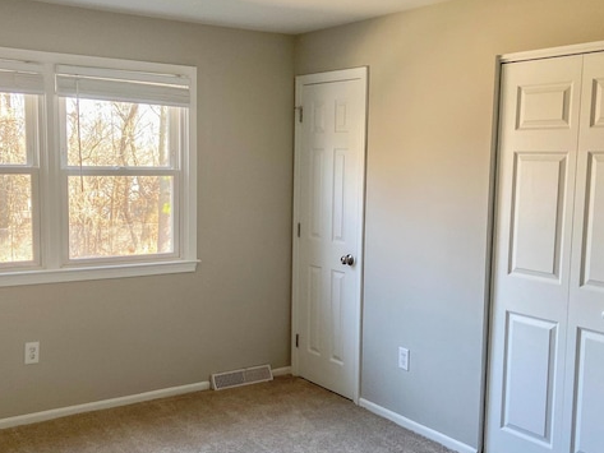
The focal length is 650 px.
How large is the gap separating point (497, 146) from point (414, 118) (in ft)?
1.79

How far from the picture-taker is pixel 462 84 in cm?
330

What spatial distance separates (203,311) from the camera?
165 inches

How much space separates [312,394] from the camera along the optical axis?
4.17 metres

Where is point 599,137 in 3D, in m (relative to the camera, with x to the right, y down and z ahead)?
(1.25, -0.37, 2.78)

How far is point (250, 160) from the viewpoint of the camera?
428 centimetres

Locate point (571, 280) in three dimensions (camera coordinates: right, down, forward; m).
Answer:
(1.19, 0.24, 2.91)

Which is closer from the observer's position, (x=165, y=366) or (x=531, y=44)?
(x=531, y=44)

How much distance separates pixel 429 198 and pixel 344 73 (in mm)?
1007

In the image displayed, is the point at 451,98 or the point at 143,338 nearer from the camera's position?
the point at 451,98

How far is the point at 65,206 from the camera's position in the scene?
11.9 ft

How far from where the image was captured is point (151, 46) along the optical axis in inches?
151

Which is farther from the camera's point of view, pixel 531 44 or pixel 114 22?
pixel 114 22

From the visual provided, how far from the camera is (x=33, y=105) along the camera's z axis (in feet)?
11.5

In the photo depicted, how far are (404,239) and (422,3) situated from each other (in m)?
1.25

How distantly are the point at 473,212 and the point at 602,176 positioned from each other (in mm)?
656

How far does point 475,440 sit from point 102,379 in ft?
7.00

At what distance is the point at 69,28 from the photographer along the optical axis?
356 centimetres

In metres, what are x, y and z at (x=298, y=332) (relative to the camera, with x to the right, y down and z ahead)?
(-0.03, 0.74, 4.52)

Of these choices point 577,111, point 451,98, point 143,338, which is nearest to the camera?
point 577,111

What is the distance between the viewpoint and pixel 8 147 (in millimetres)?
3450

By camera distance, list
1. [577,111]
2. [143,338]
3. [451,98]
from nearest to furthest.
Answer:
[577,111] < [451,98] < [143,338]

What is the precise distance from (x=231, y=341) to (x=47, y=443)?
1.35m
